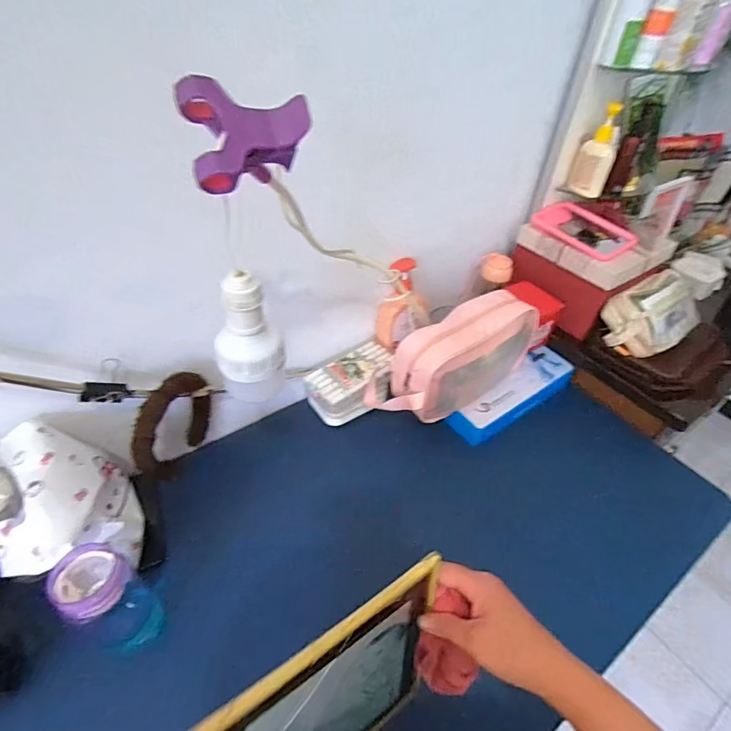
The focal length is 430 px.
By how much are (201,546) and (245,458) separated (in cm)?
15.7

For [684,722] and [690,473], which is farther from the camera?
[684,722]

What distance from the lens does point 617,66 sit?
76.3cm

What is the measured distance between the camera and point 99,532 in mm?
561

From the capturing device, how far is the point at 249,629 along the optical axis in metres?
0.702

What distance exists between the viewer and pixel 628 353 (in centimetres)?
83.9

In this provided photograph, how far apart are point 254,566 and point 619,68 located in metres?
1.074

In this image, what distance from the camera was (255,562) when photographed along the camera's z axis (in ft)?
2.415

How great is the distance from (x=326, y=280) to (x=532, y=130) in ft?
1.661

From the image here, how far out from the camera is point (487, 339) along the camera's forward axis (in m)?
0.711

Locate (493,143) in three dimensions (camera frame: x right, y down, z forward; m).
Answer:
(0.248, -0.431, 0.841)

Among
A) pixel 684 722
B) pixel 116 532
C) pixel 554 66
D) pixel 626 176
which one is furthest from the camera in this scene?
pixel 684 722

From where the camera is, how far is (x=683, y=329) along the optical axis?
84.9 centimetres

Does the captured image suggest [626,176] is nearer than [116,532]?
No

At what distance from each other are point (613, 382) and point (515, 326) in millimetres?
316

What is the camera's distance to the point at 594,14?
0.730m

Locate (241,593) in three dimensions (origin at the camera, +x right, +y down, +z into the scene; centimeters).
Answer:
(-20.3, 37.3, 71.1)

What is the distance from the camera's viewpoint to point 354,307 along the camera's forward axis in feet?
2.668

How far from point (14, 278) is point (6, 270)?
0.52 inches

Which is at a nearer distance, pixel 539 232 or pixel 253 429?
pixel 253 429

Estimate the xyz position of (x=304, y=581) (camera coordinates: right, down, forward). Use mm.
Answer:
(-108, 385, 771)

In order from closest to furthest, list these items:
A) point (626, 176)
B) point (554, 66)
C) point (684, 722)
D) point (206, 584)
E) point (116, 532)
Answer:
point (116, 532)
point (206, 584)
point (554, 66)
point (626, 176)
point (684, 722)

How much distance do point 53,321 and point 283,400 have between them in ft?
1.266
